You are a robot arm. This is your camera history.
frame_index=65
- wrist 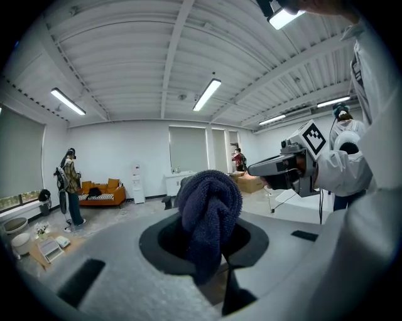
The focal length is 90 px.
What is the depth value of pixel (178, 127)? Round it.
Around 3.4 m.
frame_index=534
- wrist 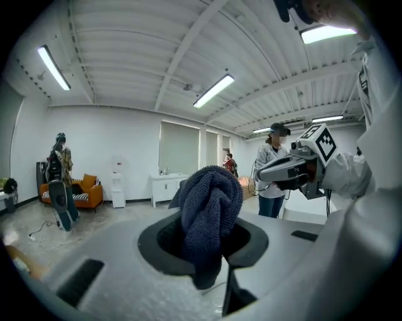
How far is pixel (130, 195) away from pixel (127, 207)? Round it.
Around 0.4 m.
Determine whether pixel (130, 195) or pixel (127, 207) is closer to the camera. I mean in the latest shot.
Pixel (127, 207).
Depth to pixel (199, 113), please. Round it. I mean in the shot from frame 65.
Around 3.2 m.
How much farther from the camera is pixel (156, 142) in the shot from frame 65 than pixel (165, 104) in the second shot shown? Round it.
0.6 m.
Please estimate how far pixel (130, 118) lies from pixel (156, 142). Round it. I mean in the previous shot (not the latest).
Around 1.2 m.
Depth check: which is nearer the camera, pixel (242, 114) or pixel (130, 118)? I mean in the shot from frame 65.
Pixel (130, 118).
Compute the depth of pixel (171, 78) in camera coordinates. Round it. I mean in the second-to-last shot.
Around 1.5 m.
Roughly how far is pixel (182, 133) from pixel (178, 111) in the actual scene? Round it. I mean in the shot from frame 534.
Around 0.8 m.
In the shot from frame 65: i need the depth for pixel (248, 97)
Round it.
Around 2.3 m.
